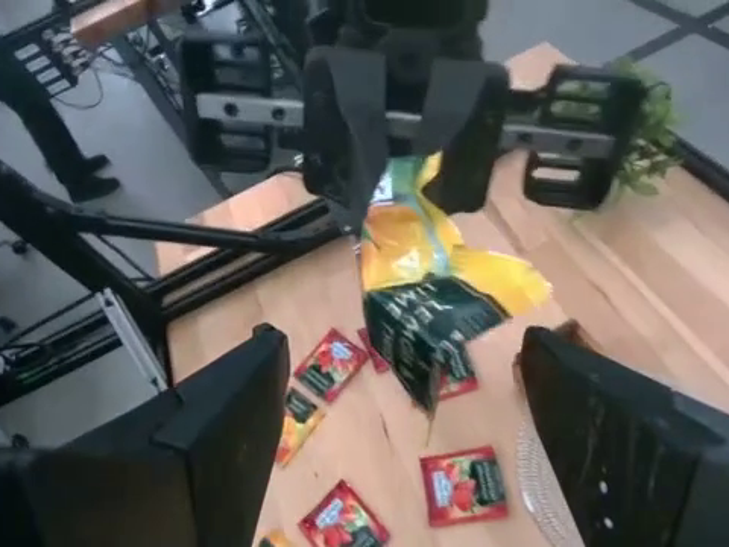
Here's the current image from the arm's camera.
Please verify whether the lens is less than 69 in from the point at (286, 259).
yes
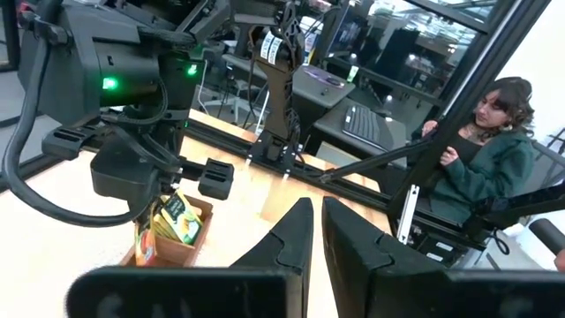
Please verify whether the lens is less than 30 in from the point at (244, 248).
yes
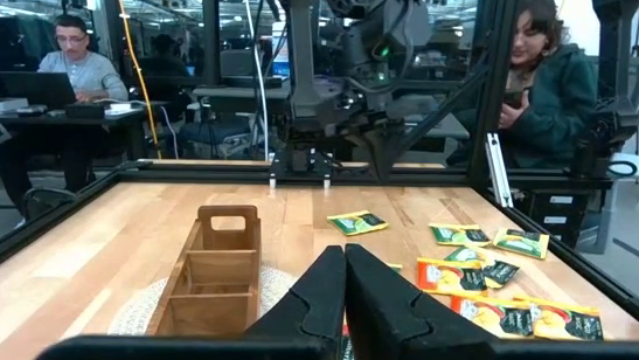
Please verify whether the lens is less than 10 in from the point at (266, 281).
no
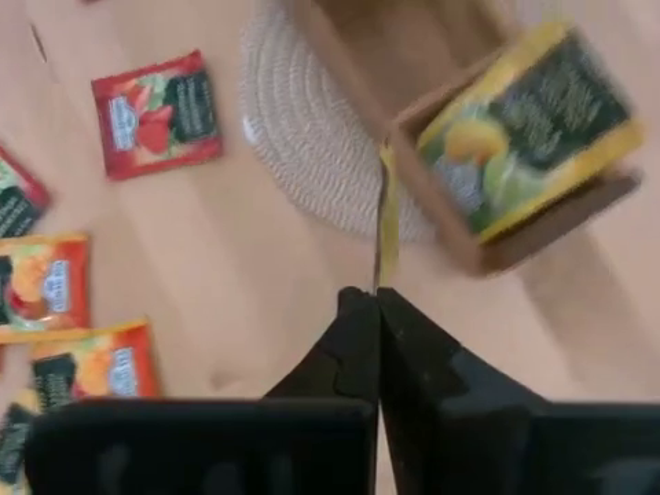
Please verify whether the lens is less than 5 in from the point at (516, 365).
no
